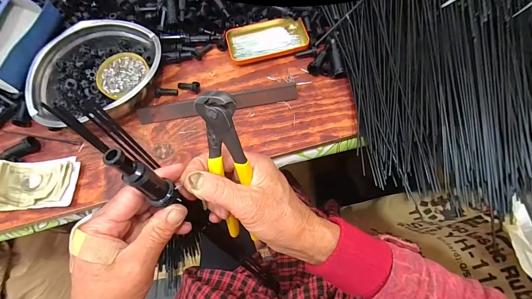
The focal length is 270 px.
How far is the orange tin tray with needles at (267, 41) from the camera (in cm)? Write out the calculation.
Opposite edges: (227, 50), (307, 31)
Real span: about 15.0 cm
Span in pixels = sqrt((307 - 227)^2 + (50 - 31)^2) = 82 px
Depth = focal length * real span / span in pixels = 270 * 15.0 / 82 = 49.4 cm
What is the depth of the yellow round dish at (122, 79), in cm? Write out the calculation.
Opposite edges: (99, 90), (143, 58)
Real span: about 9.2 cm
Span in pixels = sqrt((143 - 99)^2 + (90 - 58)^2) = 54 px
Depth = focal length * real span / span in pixels = 270 * 9.2 / 54 = 46.0 cm
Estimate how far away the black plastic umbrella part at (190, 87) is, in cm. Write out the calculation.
Opposite edges: (178, 83), (200, 90)
Real span: about 4.1 cm
Span in pixels = sqrt((200 - 178)^2 + (90 - 83)^2) = 23 px
Depth = focal length * real span / span in pixels = 270 * 4.1 / 23 = 48.1 cm
